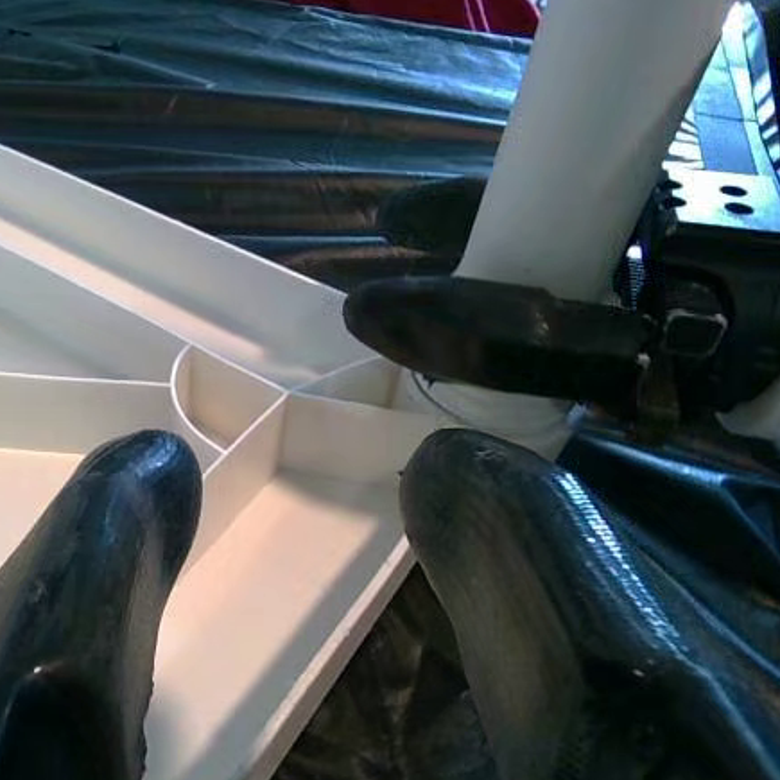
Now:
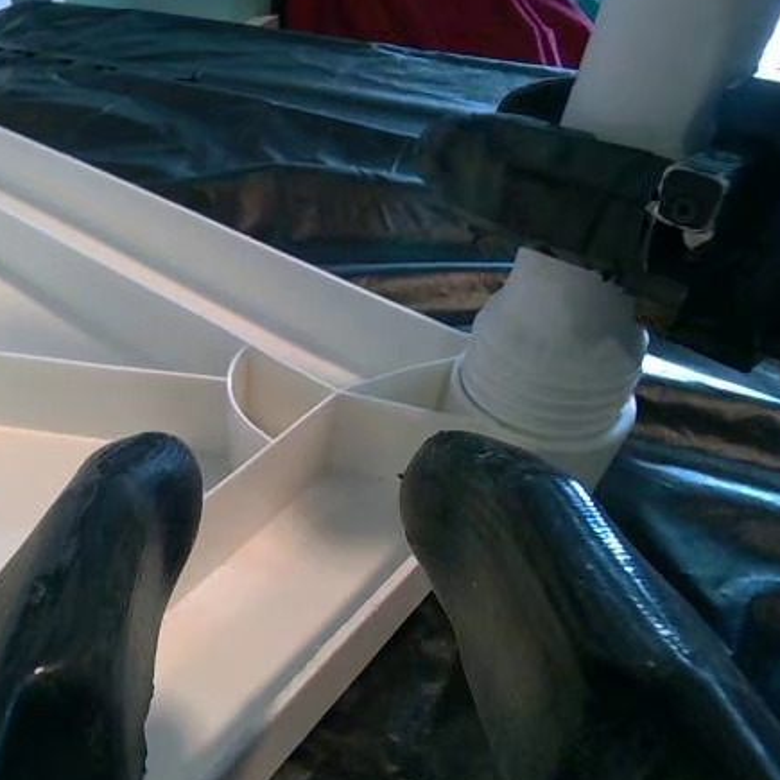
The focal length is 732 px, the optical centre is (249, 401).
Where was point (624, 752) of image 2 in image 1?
on the gripper
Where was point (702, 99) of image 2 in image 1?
moved
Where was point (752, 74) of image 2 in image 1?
moved
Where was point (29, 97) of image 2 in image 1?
out of view
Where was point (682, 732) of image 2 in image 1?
on the gripper
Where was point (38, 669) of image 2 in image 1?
on the gripper
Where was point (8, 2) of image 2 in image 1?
out of view
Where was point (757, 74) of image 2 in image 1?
moved
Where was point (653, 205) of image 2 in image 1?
moved
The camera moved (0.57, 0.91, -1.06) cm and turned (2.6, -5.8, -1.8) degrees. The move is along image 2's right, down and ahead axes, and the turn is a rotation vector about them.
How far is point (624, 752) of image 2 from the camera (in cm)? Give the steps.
In image 1: it moves with the camera, so can't triangulate
Estimated depth ~ 6.0 cm
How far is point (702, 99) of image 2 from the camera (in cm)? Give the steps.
In image 1: it moved, so can't triangulate
Estimated depth ~ 14.6 cm
